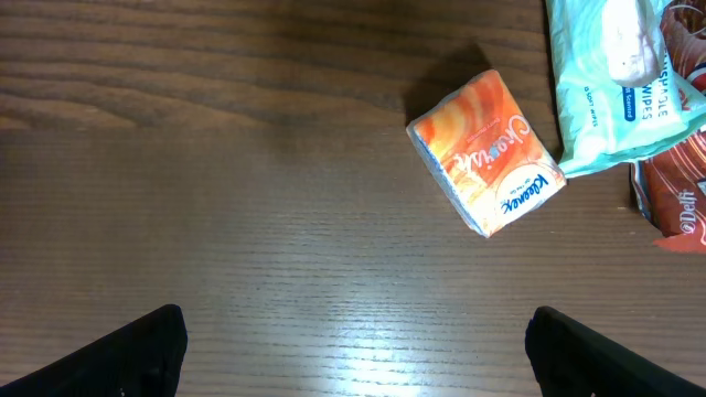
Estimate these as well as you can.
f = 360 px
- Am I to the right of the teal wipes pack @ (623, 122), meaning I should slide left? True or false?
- false
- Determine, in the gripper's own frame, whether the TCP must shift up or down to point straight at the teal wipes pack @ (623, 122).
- up
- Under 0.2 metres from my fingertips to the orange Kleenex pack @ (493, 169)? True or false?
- true
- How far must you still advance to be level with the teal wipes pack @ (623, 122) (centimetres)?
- roughly 10.8 centimetres
